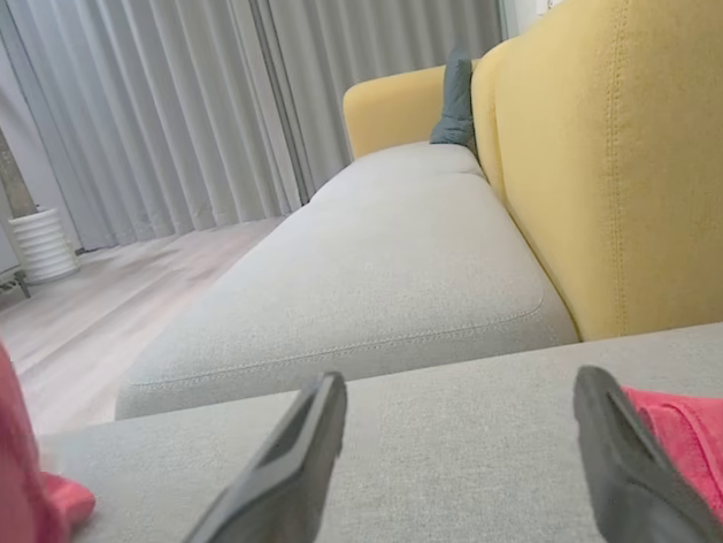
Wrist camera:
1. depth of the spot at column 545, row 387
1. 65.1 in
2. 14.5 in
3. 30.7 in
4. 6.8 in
2
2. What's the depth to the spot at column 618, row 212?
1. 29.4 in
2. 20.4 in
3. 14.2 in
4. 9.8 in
2
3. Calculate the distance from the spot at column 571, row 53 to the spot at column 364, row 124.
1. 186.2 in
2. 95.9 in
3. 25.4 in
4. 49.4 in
2
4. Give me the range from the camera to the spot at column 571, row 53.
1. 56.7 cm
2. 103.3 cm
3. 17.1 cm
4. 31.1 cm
1
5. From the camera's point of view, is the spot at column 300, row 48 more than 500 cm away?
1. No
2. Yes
1
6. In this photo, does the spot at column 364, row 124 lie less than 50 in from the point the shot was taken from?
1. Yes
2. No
2
